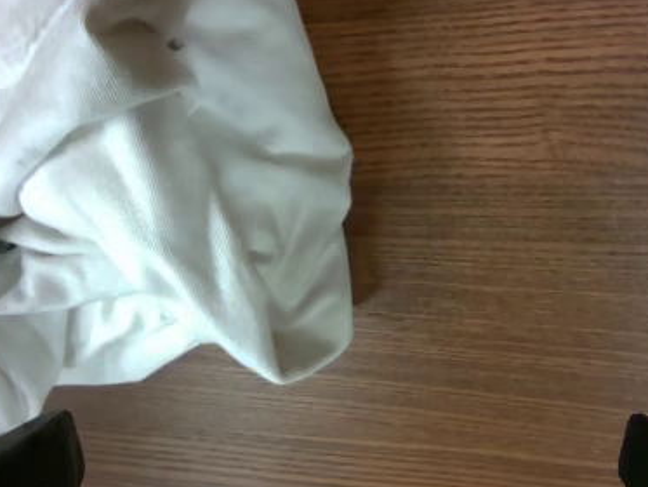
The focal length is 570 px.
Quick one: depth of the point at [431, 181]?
around 18.2 cm
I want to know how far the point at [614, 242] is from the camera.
around 17.4 cm
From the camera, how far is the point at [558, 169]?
around 16.9 cm
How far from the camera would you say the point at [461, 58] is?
around 16.3 cm
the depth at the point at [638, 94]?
around 15.3 cm
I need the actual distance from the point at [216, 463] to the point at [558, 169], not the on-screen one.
around 20.9 cm
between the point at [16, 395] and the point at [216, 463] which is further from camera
the point at [216, 463]
